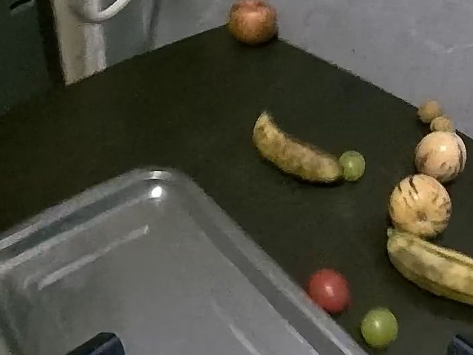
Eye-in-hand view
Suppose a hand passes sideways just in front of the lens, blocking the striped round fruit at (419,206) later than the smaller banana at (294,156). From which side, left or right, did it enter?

left

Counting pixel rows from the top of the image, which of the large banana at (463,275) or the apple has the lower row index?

the apple

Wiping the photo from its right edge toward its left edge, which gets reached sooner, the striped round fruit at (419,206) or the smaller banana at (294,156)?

the striped round fruit

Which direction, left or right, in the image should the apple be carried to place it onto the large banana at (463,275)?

right

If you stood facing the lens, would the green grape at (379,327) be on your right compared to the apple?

no

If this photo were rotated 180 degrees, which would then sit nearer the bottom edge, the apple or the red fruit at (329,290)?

the apple

